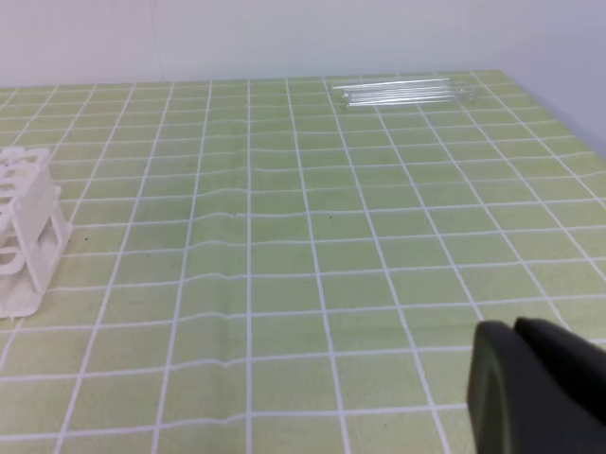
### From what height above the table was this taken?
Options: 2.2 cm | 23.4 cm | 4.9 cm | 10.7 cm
23.4 cm

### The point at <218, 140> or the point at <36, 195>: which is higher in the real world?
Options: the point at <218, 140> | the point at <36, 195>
the point at <36, 195>

